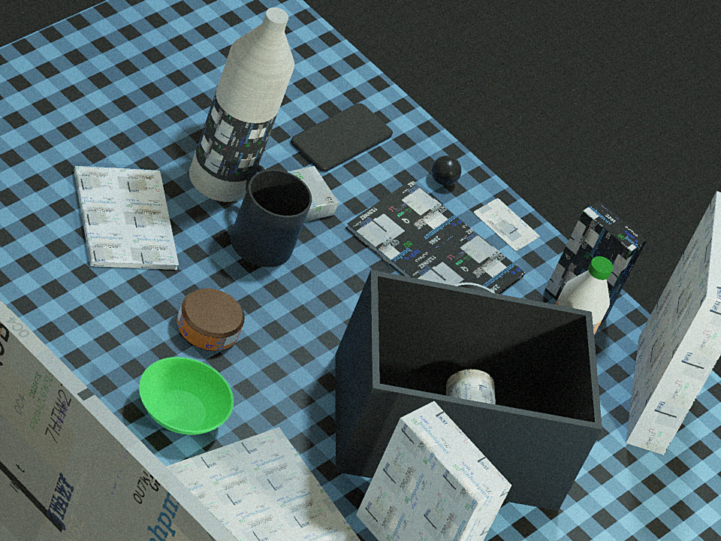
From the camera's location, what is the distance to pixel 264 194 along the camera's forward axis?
151.68 inches

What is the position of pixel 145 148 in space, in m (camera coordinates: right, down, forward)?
(-0.297, -0.168, 3.924)

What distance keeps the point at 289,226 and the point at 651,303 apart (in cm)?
173.7

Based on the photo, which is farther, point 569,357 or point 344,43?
point 344,43

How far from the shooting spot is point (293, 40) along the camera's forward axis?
4160 mm

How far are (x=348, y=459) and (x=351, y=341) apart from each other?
16.5cm

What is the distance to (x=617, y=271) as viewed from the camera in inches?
151.41

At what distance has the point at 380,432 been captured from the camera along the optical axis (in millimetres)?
3570

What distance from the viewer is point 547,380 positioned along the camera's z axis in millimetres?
3792

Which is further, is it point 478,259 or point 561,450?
point 478,259

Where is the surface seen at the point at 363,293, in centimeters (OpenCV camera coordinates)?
(0.3, 3.0, 366.4)

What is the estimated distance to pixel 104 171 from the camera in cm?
385.8

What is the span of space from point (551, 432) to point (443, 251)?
45.0 cm

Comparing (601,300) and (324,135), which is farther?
(324,135)

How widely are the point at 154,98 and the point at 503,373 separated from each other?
0.648m

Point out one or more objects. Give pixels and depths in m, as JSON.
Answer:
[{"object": "can", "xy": [210, 319], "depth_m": 3.694}]

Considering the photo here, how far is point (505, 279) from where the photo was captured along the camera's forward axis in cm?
393.5

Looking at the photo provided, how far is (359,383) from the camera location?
11.767 ft
